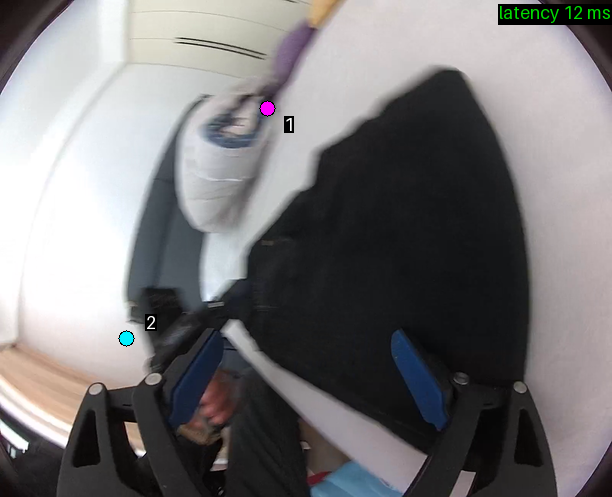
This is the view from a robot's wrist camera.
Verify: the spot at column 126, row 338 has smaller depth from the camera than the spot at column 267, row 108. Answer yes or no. No
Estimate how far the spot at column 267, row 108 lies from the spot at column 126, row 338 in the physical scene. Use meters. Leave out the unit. 1.69
